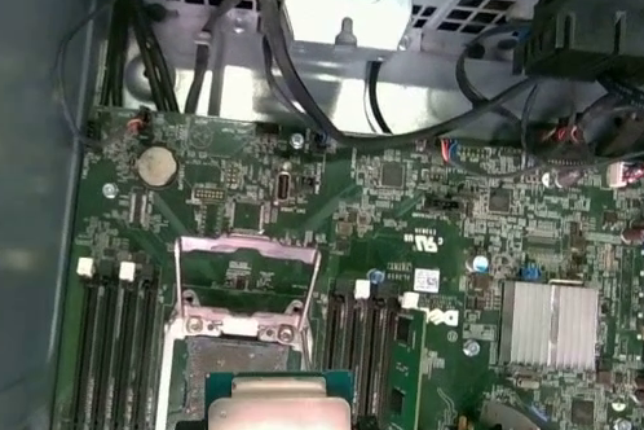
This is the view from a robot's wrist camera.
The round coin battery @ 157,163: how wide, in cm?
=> 2.2 centimeters
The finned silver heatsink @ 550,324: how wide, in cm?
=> 4.7 centimeters
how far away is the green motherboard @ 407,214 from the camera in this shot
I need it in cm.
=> 26.9 centimeters
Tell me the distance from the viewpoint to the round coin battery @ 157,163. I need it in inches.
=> 10.3 inches
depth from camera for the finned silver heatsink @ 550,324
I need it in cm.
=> 25.6 centimeters
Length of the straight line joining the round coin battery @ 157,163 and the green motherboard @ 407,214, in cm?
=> 13.3 centimeters
